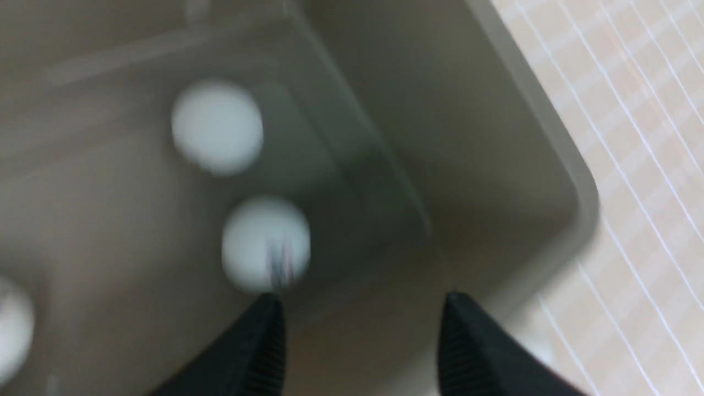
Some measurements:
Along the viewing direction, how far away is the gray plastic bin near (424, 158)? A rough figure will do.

0.30 metres from the camera.

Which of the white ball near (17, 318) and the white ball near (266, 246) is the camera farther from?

The white ball near (266, 246), by depth.

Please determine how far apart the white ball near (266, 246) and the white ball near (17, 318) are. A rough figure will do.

Around 0.11 metres, point to point.

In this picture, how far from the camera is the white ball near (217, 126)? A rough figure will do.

0.23 metres, roughly.

